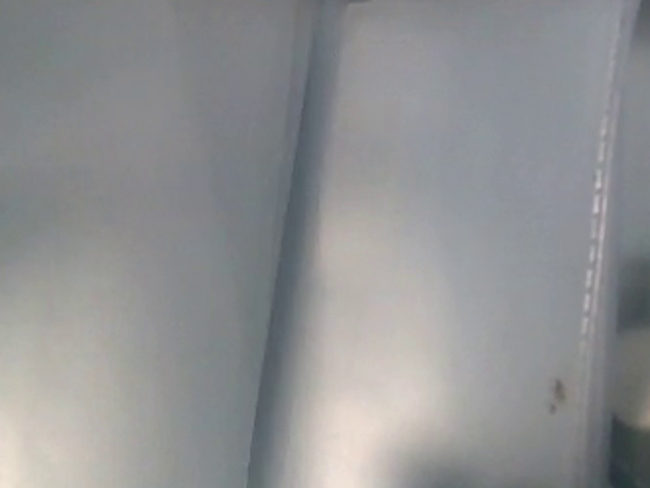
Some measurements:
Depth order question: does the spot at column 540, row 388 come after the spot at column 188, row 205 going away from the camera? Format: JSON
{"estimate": false}
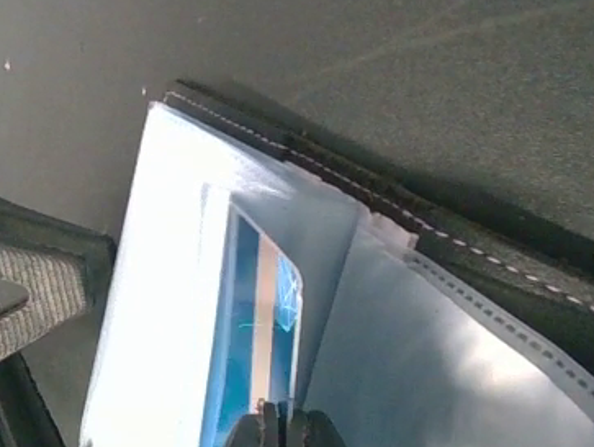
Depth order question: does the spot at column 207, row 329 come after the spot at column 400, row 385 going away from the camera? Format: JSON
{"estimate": true}
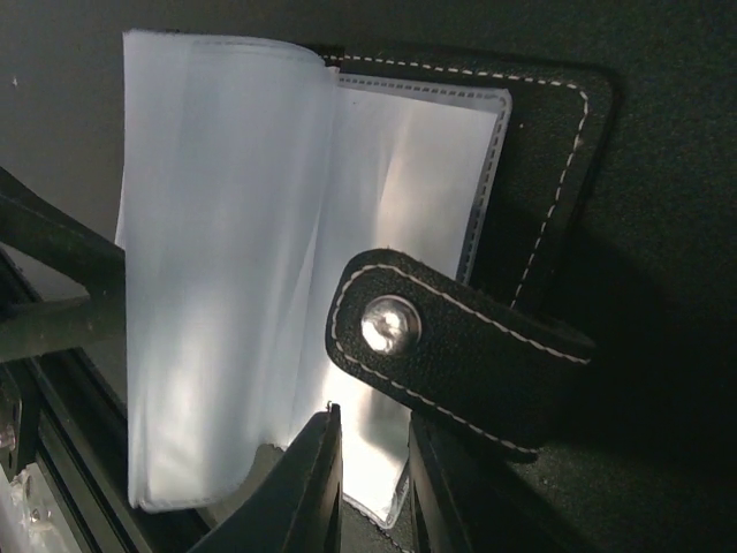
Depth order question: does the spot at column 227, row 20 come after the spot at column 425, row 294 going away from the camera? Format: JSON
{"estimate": true}
